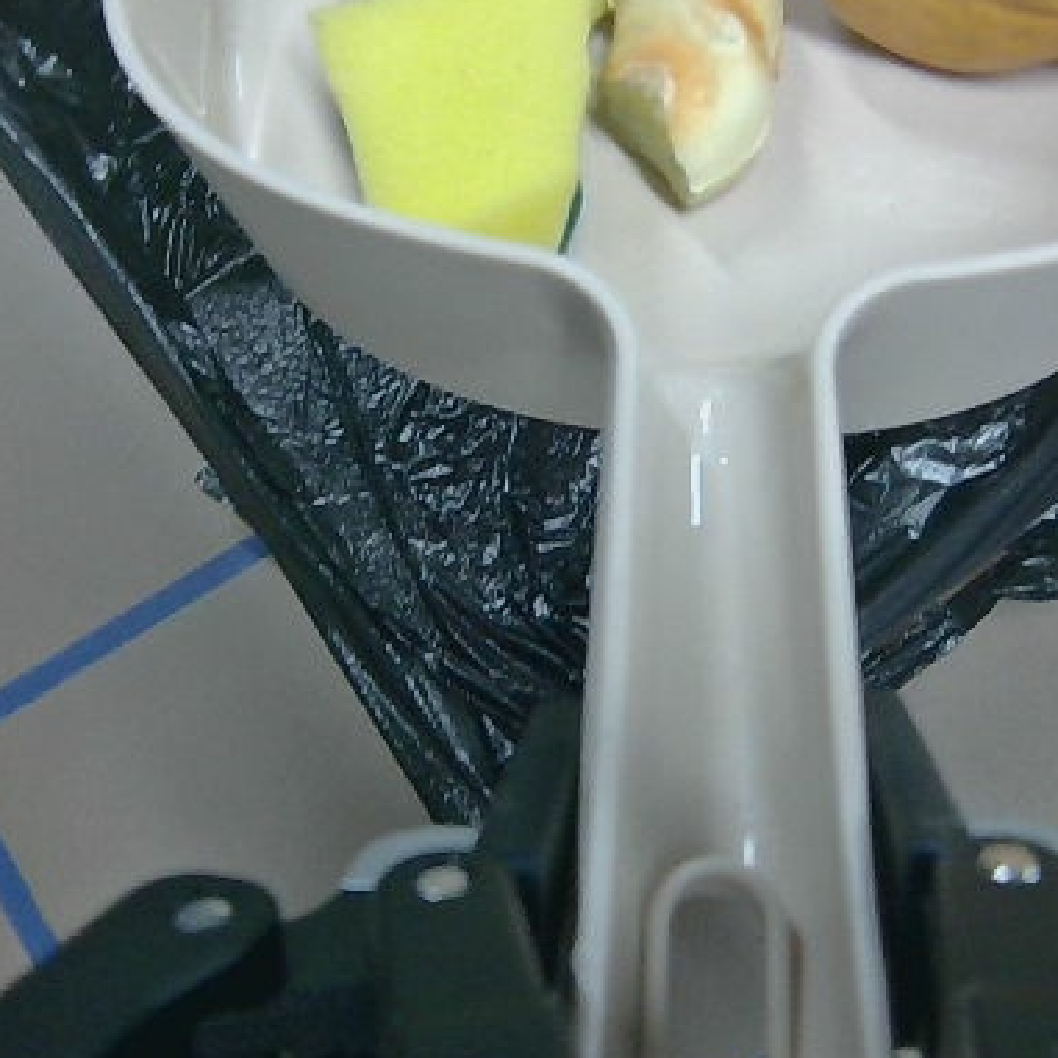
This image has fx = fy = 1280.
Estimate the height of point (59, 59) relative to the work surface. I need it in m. 0.130 m
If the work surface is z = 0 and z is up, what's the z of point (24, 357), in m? 0.000 m
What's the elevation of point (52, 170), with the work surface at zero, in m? 0.123 m
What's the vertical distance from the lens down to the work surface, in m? 0.435 m
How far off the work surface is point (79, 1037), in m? 0.337 m
